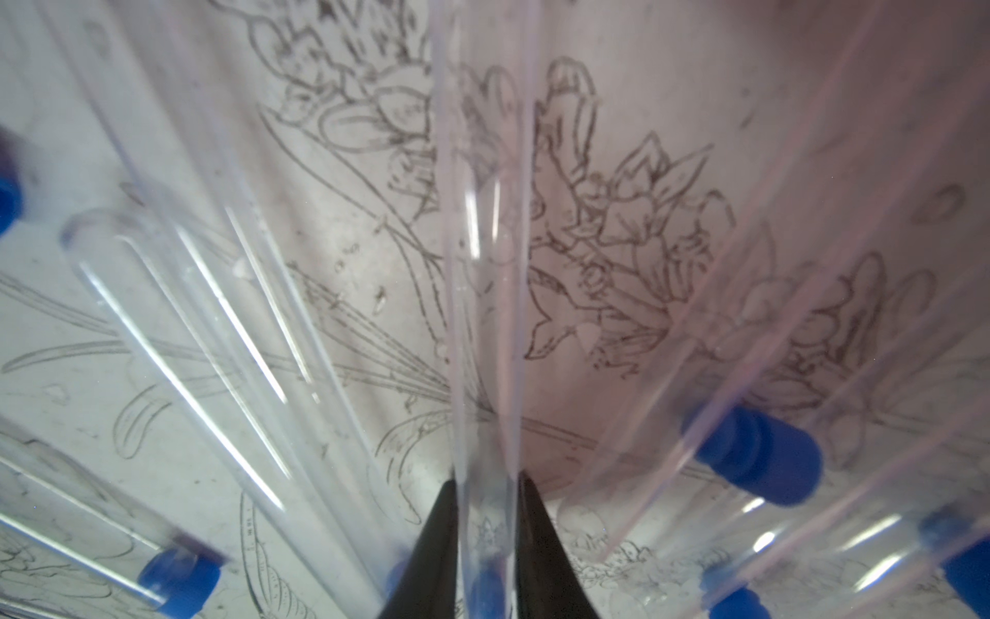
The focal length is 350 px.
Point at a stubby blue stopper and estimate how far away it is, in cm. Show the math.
Position in the image: (764, 454)
Endpoints: (746, 490), (780, 420)
Size in pixels = sqrt((780 - 746)**2 + (490 - 420)**2) = 78 px
True size ~ 1.5 cm
Distance = focal length * true size / size in pixels = 350 * 1.5 / 78 = 6.7 cm
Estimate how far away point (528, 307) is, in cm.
6.9
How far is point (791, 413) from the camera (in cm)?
7.6
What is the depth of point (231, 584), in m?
0.135
